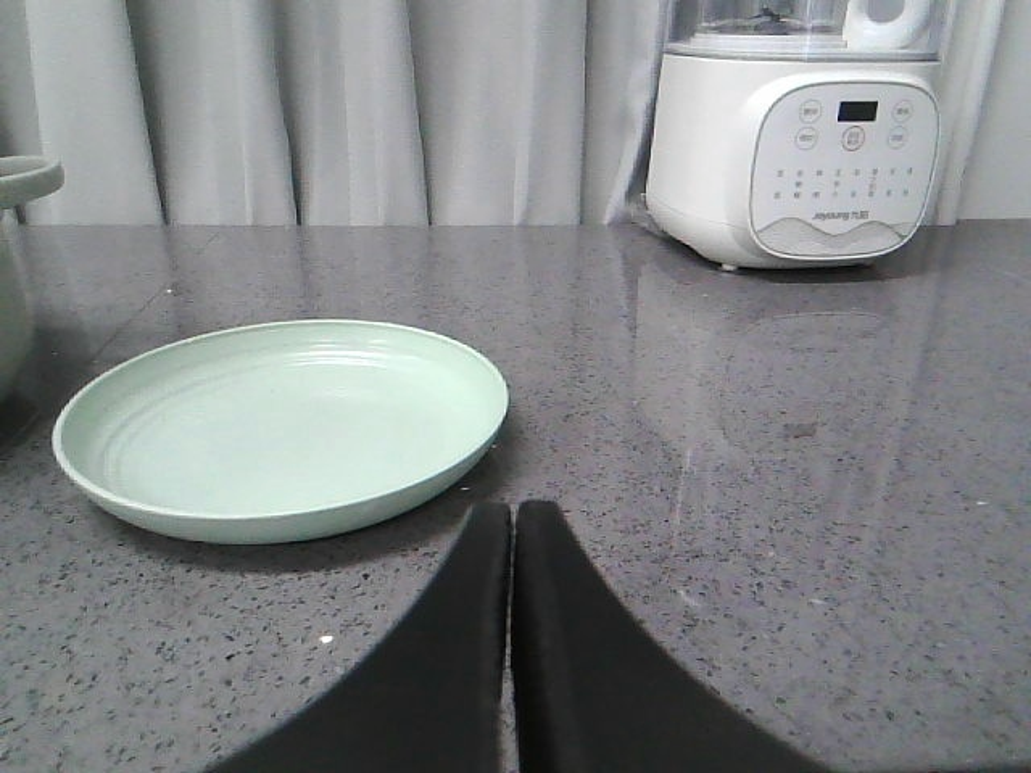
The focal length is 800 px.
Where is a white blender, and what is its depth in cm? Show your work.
Pixel: (799, 124)
Edges: (654, 134), (938, 134)
Apparent size = 938 - 654 = 284 px
True size ≈ 22.1 cm
Depth = focal length · true size / apparent size = 800 · 22.1 / 284 = 62.3 cm
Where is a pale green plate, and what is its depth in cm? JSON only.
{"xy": [281, 430], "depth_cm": 38.1}
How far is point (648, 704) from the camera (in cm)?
6.8
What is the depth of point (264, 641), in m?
0.265
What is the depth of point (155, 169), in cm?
76.4
